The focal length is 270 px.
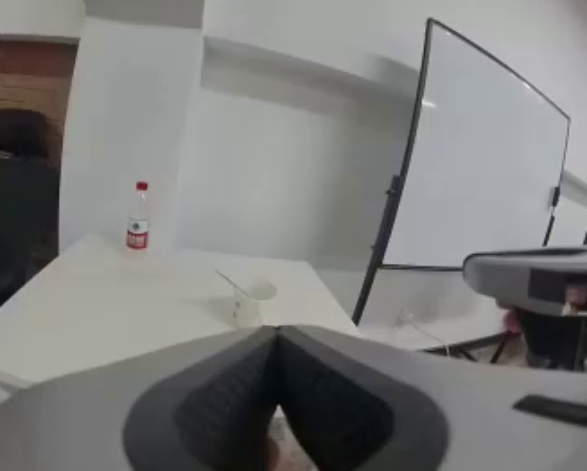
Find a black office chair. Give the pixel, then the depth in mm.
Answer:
(4, 227), 662 mm

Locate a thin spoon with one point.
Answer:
[232,283]

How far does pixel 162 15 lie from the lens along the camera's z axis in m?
0.591

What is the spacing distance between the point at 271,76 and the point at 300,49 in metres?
0.170

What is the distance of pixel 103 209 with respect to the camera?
2.526ft

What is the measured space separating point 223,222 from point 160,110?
49.5 centimetres

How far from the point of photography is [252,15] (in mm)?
736

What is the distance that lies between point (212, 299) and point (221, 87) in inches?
30.46

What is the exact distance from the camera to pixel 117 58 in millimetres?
642

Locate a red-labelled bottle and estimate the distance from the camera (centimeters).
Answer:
[137, 218], 68.3 centimeters

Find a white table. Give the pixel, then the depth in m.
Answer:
[106,310], 0.503 m

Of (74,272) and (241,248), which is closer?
(74,272)

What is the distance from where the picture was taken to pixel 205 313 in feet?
2.004

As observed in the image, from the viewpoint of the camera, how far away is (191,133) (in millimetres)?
935

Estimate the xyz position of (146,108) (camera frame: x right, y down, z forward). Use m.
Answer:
(-0.462, -0.397, 0.718)

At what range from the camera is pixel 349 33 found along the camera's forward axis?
842 mm

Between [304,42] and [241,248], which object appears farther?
[241,248]

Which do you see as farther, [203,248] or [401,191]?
[203,248]

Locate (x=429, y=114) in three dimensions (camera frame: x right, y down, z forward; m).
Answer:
(0.487, -0.407, 0.851)

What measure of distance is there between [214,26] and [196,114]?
1.090 ft

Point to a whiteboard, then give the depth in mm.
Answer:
(474, 191), 1013 mm

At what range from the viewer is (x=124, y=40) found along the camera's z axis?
0.630 meters
